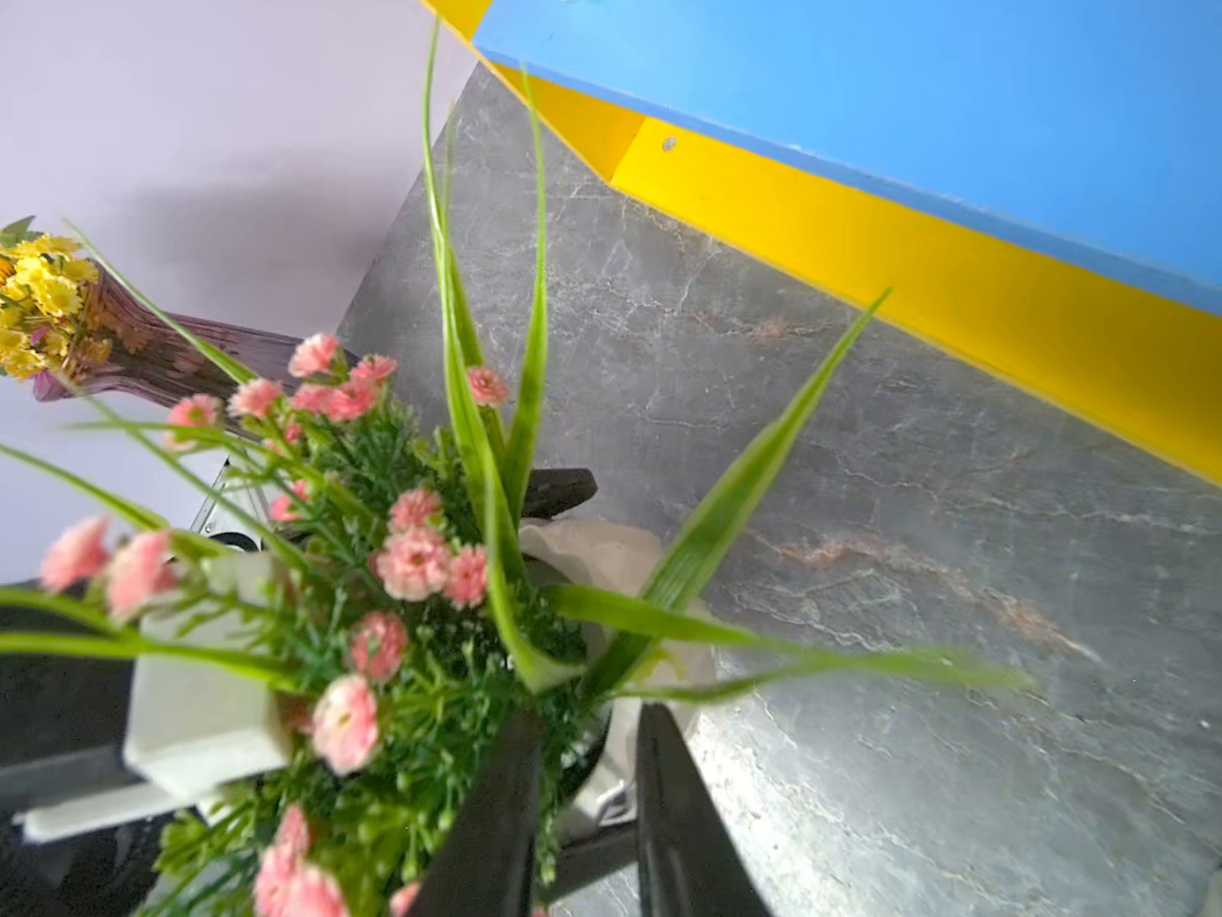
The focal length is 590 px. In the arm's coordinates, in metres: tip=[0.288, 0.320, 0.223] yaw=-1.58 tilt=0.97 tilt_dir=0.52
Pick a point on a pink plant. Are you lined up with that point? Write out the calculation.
Pink plant: at (343, 716)
Going straight down, the gripper lands at: (868, 671)
Error right in the image ≈ -0.019 m
Error up in the image ≈ 0.005 m, after correcting for the viewing angle (in raw pixels, the point is below the landing spot)
Image right, in the arm's axes = (cos(yaw), sin(yaw)) = (cos(-1.58), sin(-1.58)) = (-0.009, -1.000)
Image up, in the arm's axes = (-sin(yaw), cos(yaw)) = (1.000, -0.009)
Move = error right * image right + error up * image up = -0.019 * (-0.009, -1.000) + 0.005 * (1.000, -0.009) = (0.005, 0.019) m
Target = tip + move = (0.288, 0.320) + (0.005, 0.019) = (0.293, 0.339) m
Distance to move = sqrt(0.005^2 + 0.019^2) = 0.01965 m
Lined up (within 0.02 m)? 0.01965 < 0.02, so yes
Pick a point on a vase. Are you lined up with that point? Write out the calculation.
Vase: at (132, 357)
Going straight down, the gripper lands at: (868, 671)
Error right in the image ≈ -0.409 m
Error up in the image ≈ 0.174 m
Image right, in the arm's axes = (cos(yaw), sin(yaw)) = (cos(-1.58), sin(-1.58)) = (-0.009, -1.000)
Image up, in the arm's axes = (-sin(yaw), cos(yaw)) = (1.000, -0.009)
Move = error right * image right + error up * image up = -0.409 * (-0.009, -1.000) + 0.174 * (1.000, -0.009) = (0.178, 0.407) m
Target = tip + move = (0.288, 0.320) + (0.178, 0.407) = (0.466, 0.727) m
Distance to move = sqrt(0.178^2 + 0.407^2) = 0.444 m
Lined up (within 0.02 m)? 0.444 >= 0.02, so no
